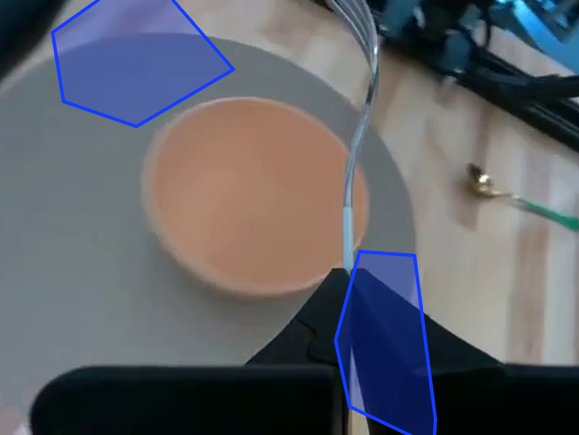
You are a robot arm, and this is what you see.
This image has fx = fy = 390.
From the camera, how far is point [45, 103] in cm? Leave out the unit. 33.3
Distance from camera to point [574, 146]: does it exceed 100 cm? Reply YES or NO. NO
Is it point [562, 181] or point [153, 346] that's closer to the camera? point [153, 346]
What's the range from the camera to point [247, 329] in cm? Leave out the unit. 29.2
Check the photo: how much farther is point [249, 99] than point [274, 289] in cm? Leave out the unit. 5.9
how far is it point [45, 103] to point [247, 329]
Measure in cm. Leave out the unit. 24.9
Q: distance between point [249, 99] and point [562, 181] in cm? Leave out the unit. 42.6
